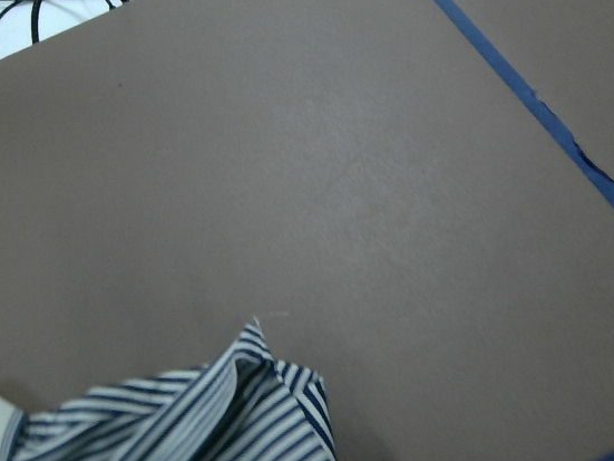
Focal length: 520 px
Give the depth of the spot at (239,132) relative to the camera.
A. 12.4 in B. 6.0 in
A.
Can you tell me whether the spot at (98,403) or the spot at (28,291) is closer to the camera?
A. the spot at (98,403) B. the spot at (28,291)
A.
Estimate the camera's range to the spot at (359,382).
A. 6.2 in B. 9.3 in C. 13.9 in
B.
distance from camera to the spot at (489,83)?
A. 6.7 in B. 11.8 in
B.
